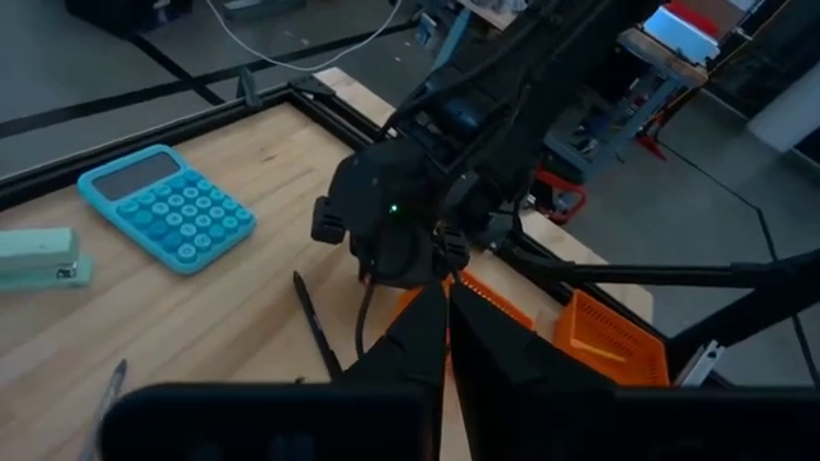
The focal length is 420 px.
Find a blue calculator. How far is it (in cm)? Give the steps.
Location: (149, 192)
Edges: (112, 161), (224, 251)
Apparent span = √((224 − 112)² + (251 − 161)²) = 144 px
Physical span ≈ 15.9 cm
Depth = focal length × physical span / apparent span = 420 × 15.9 / 144 = 46.4 cm
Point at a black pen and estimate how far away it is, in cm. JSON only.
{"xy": [328, 356], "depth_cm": 43.2}
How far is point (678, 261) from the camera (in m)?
2.756
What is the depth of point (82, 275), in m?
0.380
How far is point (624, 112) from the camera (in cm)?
259.8
